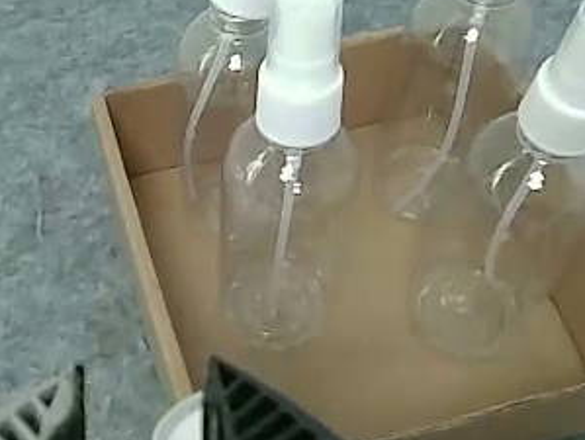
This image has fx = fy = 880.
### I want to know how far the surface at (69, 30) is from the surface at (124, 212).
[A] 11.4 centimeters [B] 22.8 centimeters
A

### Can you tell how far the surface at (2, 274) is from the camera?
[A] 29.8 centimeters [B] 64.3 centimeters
A

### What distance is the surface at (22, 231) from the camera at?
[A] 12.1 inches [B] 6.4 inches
A

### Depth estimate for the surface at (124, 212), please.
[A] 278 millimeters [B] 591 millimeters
A

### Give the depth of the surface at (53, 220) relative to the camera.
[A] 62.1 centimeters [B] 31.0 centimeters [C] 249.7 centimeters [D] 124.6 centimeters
B

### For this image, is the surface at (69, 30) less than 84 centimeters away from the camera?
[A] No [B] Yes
B

